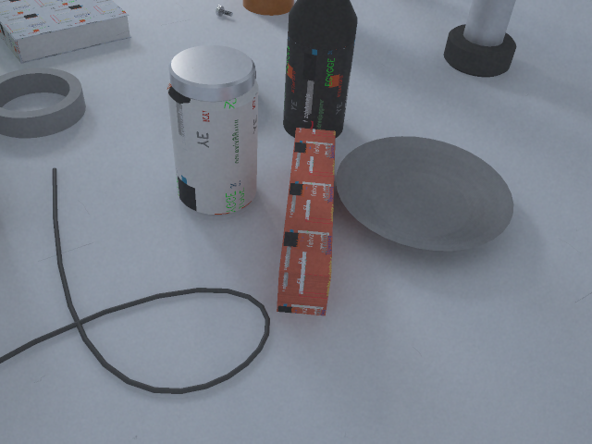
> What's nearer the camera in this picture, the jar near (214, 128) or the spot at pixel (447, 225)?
The jar near (214, 128)
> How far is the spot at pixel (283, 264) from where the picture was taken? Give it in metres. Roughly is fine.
0.43 meters
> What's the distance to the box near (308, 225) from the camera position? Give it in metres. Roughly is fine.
0.46 meters
